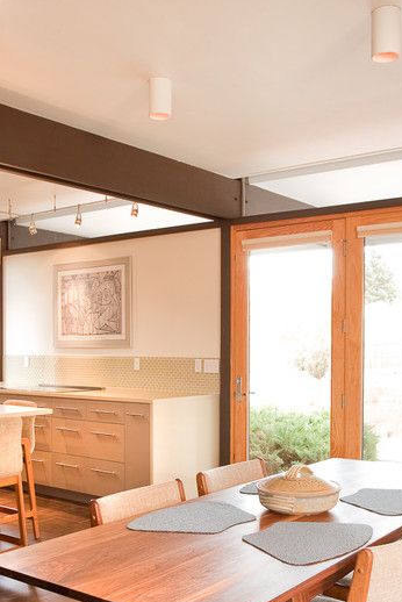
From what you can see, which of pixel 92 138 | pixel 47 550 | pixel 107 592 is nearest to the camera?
pixel 107 592

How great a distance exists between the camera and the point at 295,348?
536 cm

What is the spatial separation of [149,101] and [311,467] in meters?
2.13

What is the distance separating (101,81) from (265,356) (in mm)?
2665

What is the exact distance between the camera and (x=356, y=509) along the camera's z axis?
2473mm

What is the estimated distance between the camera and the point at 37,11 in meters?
2.87

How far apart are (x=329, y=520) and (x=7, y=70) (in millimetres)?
2590

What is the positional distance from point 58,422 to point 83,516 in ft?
3.25

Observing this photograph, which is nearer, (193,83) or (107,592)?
(107,592)

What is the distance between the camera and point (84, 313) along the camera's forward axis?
6.80 m

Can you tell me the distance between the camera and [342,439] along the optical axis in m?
5.05

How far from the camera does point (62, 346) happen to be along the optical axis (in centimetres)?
704

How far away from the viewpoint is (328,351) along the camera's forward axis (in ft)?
17.1

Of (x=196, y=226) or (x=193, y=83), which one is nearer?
(x=193, y=83)

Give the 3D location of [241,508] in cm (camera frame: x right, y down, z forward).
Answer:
(15, 77, 249)

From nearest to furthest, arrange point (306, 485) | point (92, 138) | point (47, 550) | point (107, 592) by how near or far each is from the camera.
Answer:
1. point (107, 592)
2. point (47, 550)
3. point (306, 485)
4. point (92, 138)

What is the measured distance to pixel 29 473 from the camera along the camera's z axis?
183 inches

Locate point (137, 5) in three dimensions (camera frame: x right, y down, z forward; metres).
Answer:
(-0.24, -1.14, 2.82)

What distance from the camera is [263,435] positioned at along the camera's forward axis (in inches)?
218

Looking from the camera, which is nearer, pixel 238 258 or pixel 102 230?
pixel 238 258

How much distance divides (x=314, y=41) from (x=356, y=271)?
226 cm

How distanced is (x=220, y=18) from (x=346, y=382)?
116 inches

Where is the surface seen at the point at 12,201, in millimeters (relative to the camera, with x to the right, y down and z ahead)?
(-1800, -930, 6747)
